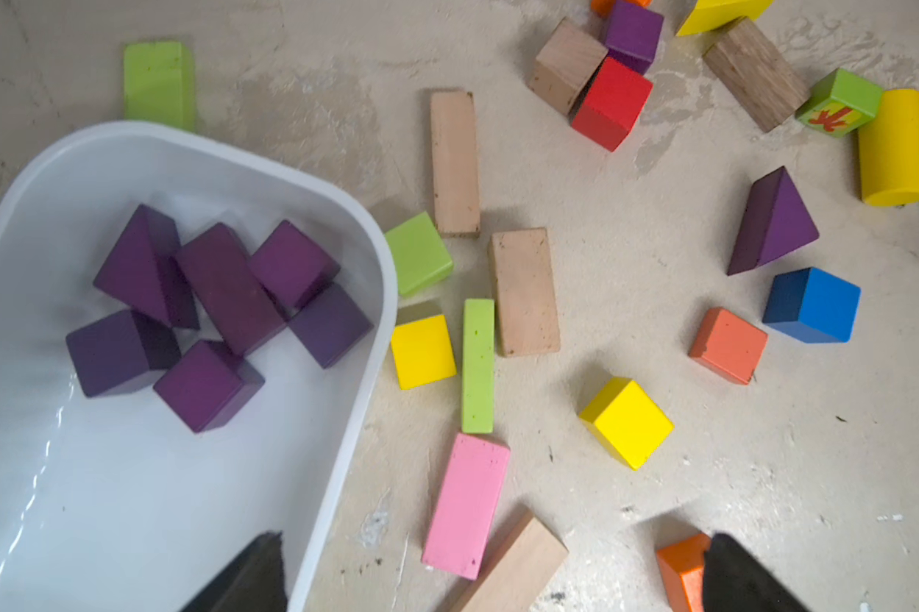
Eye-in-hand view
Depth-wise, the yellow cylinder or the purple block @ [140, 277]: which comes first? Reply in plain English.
The purple block is the nearer one.
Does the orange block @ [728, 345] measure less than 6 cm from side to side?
Yes.
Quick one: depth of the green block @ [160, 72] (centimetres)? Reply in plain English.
25.6 cm, roughly.
